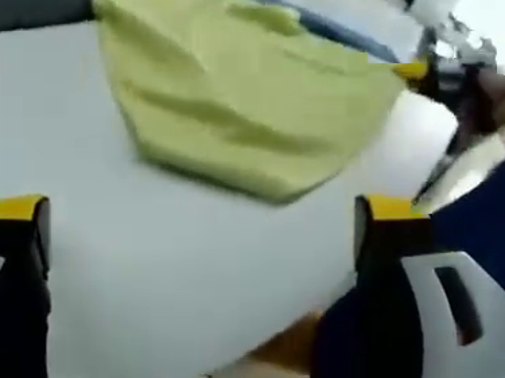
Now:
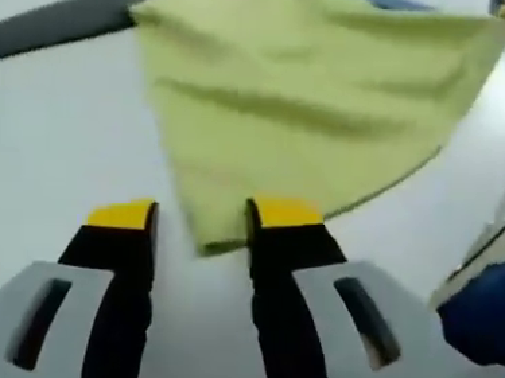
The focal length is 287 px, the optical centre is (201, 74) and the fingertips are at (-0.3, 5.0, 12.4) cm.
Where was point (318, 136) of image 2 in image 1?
[236, 147]
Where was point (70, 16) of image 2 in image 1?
out of view
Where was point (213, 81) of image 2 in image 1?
[160, 84]
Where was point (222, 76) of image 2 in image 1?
[167, 79]
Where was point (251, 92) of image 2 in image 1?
[190, 99]
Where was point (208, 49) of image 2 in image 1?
[156, 50]
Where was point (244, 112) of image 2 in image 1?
[181, 117]
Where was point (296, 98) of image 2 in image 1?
[225, 110]
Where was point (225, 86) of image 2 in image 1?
[170, 91]
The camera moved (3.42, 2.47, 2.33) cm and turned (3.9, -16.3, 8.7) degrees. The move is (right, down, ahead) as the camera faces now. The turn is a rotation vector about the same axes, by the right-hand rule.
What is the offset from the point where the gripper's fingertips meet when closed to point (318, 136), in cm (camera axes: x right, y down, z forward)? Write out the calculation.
Same point in image 1: (236, 147)
Lens distortion: too large to triangulate
Depth by eye ≈ 15.9 cm
Right of the camera ≈ 7.0 cm
Down from the camera ≈ 3.7 cm
From the fingertips = (right, down, depth) - fingertips = (7.0, 3.7, 15.9) - (-0.3, 5.0, 12.4) = (7.3, -1.3, 3.5) cm
Would closing now pinch that exact spot? no
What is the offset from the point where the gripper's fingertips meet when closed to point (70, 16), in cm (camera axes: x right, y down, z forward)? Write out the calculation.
Same point in image 1: out of view, so can't triangulate
Depth by eye ≈ 30.5 cm
Right of the camera ≈ -15.3 cm
Down from the camera ≈ -6.7 cm
From the fingertips = (right, down, depth) - fingertips = (-15.3, -6.7, 30.5) - (-0.3, 5.0, 12.4) = (-15.0, -11.7, 18.1) cm
Would closing now pinch that exact spot? no
